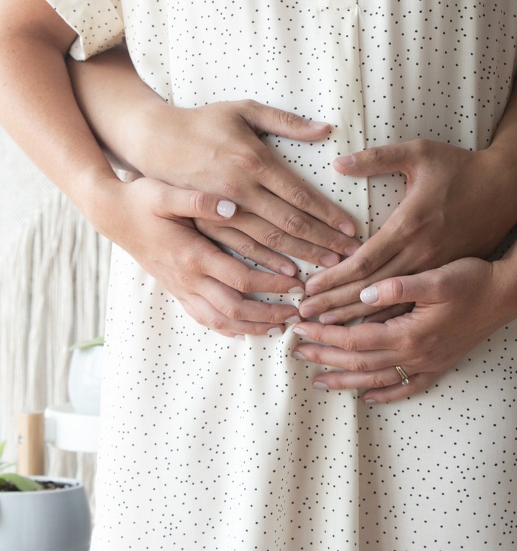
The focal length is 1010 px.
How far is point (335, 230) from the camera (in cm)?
71.6
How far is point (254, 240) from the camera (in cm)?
72.5
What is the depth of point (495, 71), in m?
0.769
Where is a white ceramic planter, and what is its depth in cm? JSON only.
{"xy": [85, 379], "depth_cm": 136.0}
